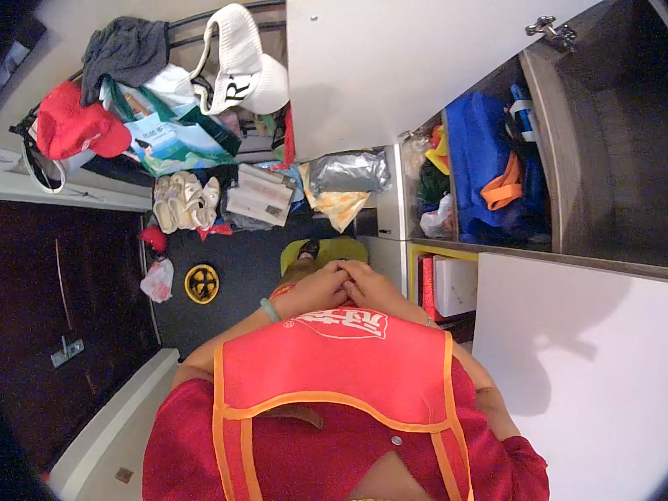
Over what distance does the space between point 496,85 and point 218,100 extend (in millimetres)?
563

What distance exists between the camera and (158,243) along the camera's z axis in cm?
146.8

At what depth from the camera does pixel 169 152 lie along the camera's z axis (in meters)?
0.453

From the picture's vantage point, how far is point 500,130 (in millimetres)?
419

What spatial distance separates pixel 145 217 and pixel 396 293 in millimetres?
1872

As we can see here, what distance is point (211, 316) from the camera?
1.698 metres

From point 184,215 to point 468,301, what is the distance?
1.160m

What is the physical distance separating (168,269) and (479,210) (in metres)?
1.838

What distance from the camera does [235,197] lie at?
105.7 centimetres

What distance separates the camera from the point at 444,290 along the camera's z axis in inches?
26.57

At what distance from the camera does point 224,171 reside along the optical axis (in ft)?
3.395

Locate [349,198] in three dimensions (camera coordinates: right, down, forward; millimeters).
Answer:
(65, -226, 1101)

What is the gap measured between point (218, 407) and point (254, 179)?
103.9 centimetres

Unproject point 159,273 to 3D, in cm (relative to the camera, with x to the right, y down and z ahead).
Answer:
(-125.7, 17.9, 152.2)

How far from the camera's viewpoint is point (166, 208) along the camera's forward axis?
3.173 feet

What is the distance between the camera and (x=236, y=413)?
144mm

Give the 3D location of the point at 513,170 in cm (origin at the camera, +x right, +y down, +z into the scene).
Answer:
(36.0, -16.0, 40.7)
